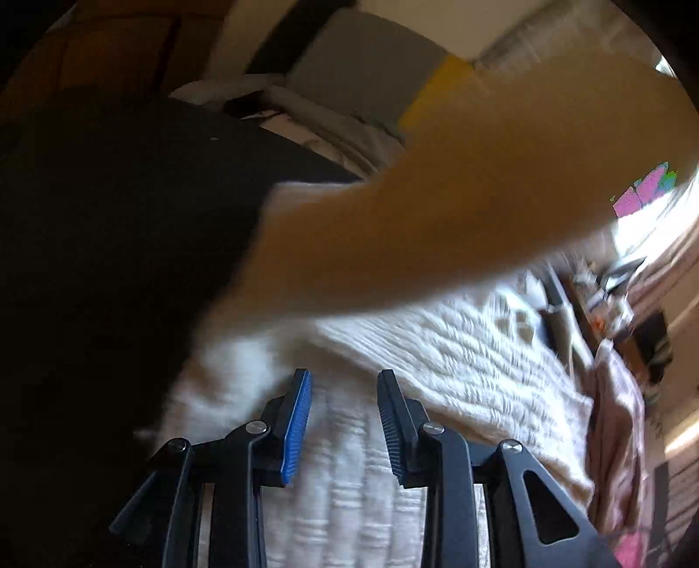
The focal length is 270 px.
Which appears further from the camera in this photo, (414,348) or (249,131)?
(249,131)

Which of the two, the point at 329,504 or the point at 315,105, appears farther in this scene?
the point at 315,105

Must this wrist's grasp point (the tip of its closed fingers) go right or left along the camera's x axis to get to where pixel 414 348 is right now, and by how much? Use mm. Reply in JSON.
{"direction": "right", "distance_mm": 42}

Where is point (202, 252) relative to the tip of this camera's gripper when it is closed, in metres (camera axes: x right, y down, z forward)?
(-0.085, -0.066, 0.014)

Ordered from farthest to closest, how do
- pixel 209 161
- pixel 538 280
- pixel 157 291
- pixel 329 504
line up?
1. pixel 538 280
2. pixel 209 161
3. pixel 157 291
4. pixel 329 504

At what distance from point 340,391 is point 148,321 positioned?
0.102 m

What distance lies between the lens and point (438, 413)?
142mm

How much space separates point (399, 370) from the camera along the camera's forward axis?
0.143 m

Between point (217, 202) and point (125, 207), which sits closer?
point (125, 207)

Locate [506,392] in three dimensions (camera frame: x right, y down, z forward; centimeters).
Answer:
(12.8, 7.0, 17.9)

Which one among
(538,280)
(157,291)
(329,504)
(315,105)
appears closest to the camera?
(329,504)

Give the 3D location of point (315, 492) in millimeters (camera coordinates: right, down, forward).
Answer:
(-13, 80, 95)

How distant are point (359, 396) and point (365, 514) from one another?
2.38 inches

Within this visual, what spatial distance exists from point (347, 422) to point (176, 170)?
0.725 feet

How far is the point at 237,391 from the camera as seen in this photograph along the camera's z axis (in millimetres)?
105

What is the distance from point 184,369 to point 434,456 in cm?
10.6

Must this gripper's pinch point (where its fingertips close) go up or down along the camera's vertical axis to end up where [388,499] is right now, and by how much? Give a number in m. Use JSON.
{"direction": "down", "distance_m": 0.060}

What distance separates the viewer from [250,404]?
104 mm

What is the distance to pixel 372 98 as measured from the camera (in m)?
0.588

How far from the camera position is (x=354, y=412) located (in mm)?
124

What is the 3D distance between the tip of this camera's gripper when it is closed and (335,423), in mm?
25

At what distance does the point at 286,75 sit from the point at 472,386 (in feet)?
2.824

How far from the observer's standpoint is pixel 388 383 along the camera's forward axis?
10.6 centimetres

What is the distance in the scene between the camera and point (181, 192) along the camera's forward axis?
15.9cm

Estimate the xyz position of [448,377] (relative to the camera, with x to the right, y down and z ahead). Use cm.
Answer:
(6.5, 4.7, 15.9)

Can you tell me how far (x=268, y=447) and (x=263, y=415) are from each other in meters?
0.014

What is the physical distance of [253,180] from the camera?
206 mm
